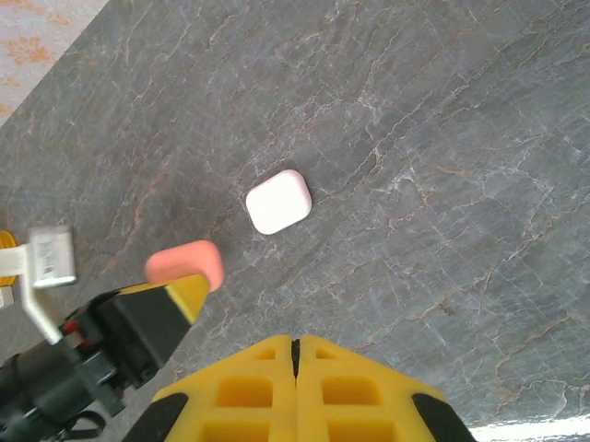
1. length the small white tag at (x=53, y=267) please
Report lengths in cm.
3.9cm
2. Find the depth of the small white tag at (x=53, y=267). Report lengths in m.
0.235m
